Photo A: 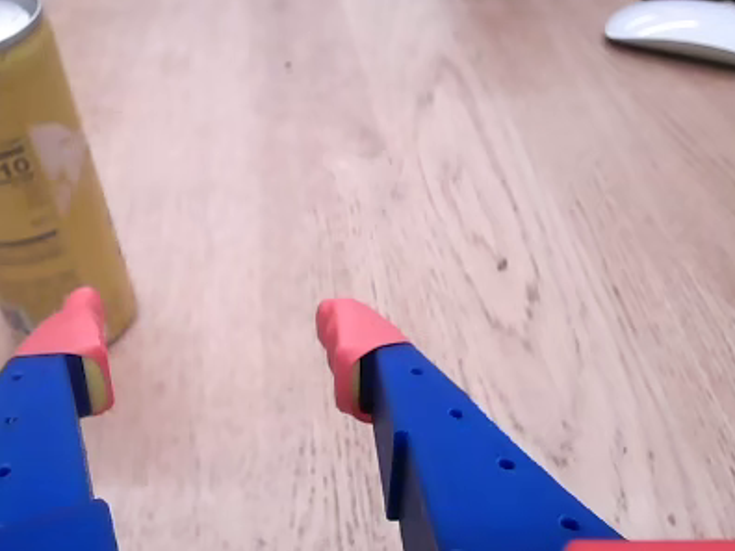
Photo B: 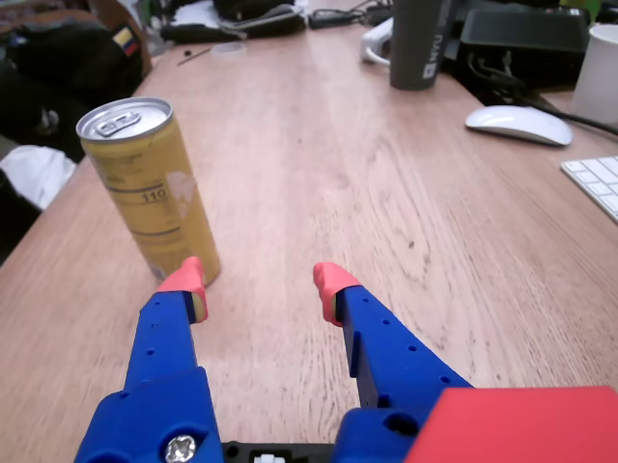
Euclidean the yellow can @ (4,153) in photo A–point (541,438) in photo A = 19.3 cm.
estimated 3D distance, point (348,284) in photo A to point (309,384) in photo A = 5.3 cm.
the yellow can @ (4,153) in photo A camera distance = 17.5 cm.
